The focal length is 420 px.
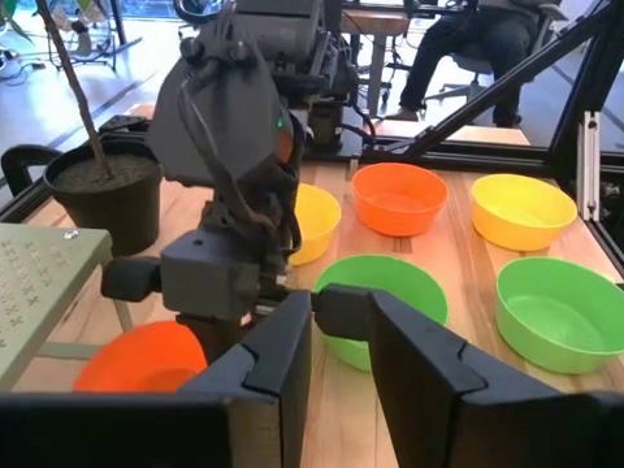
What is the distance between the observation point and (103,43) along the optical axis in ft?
13.345

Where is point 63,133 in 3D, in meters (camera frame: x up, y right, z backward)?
(0.682, -1.684, -2.800)

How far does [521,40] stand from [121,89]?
292.8 centimetres

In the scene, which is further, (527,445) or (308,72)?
(308,72)

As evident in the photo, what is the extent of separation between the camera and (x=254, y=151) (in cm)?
19.0

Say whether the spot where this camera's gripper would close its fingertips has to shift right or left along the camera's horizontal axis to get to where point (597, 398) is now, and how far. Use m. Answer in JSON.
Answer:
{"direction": "right", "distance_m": 0.017}

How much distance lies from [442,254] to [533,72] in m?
0.291

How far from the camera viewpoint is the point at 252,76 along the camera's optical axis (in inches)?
7.59

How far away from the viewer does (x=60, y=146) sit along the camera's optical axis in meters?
2.637

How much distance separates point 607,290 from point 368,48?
6.099ft

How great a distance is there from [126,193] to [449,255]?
1.192 feet

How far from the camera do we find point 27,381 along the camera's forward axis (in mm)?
346

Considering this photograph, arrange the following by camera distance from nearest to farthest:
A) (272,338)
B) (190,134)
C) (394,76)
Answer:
(272,338) → (190,134) → (394,76)

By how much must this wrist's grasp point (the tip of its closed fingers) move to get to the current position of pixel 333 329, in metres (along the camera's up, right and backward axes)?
(-0.037, 0.005, -0.143)

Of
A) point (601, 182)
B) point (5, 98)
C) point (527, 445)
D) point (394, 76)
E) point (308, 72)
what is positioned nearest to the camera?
point (527, 445)

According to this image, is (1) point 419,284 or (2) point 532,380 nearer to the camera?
(2) point 532,380

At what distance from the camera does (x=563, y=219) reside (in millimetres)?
501

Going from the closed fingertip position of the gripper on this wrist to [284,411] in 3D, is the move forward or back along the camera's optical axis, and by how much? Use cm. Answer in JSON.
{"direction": "back", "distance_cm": 4.9}

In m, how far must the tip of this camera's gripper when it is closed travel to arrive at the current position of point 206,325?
0.139

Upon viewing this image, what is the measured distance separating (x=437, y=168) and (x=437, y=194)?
137 mm

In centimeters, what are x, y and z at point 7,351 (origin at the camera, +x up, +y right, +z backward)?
(-6.0, -15.5, -20.9)

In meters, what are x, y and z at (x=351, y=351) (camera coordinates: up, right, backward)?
(-0.098, 0.033, -0.349)

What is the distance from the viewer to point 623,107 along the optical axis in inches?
132.35

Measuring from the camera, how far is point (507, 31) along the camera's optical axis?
2096 mm

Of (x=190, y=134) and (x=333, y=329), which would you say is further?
(x=333, y=329)

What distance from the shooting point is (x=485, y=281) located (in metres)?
0.462

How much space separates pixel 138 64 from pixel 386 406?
4.534m
